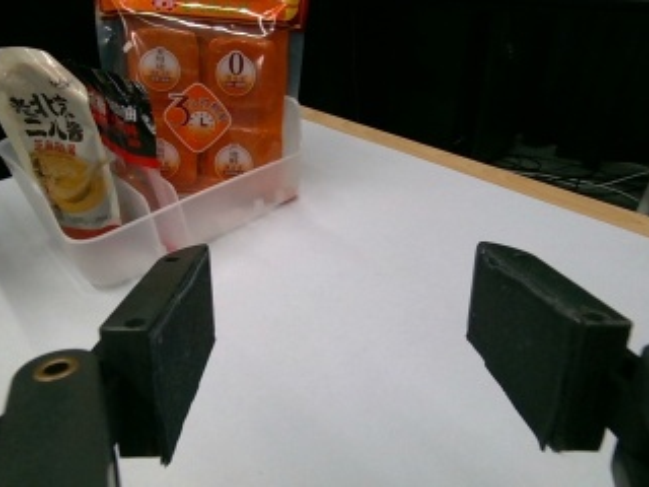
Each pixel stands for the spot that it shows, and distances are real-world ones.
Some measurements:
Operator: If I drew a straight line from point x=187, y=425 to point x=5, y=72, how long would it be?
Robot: 25.7 centimetres.
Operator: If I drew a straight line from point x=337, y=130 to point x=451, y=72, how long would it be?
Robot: 120.0 centimetres.
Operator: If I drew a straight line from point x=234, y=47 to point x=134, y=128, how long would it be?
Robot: 12.9 centimetres.
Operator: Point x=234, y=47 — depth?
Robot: 38.1 centimetres.
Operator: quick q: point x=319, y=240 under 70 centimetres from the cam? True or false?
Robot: True.
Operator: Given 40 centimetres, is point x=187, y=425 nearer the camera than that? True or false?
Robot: True.
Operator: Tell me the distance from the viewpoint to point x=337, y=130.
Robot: 59.2 centimetres.
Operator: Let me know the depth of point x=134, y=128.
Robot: 30.7 centimetres.
